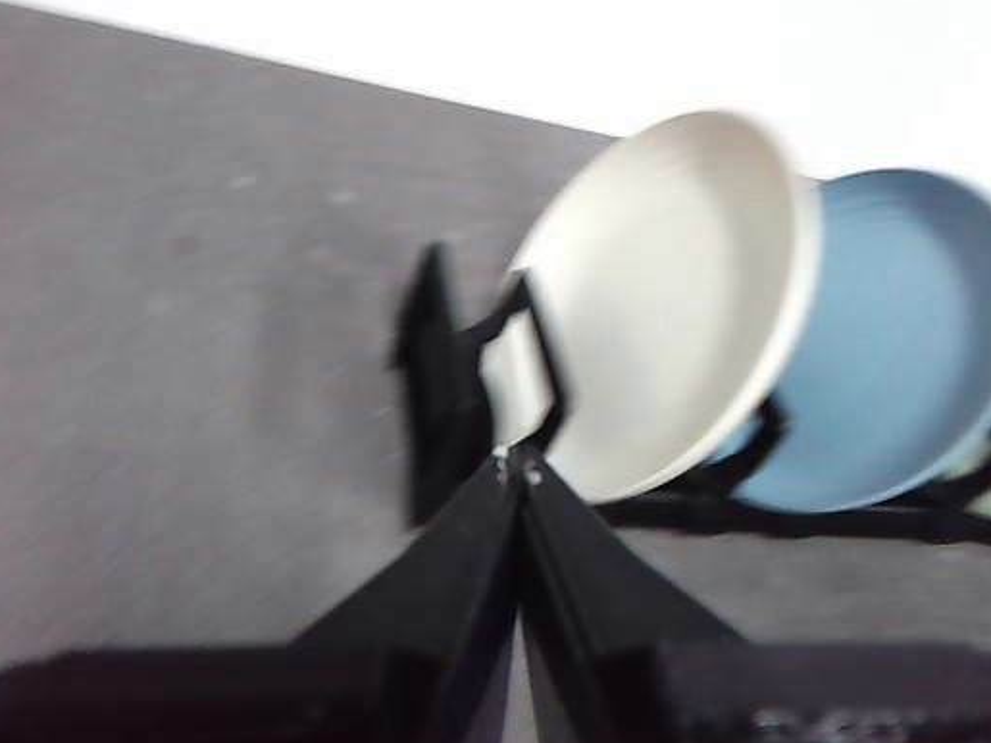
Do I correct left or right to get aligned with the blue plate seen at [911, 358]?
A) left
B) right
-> B
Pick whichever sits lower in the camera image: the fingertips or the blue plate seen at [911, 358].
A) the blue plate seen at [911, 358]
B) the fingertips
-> B
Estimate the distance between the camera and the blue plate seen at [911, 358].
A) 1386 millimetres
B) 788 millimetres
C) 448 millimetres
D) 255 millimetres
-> C
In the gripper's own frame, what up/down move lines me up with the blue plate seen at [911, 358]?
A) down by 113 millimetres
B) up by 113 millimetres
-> A
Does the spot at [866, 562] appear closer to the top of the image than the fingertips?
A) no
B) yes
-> A
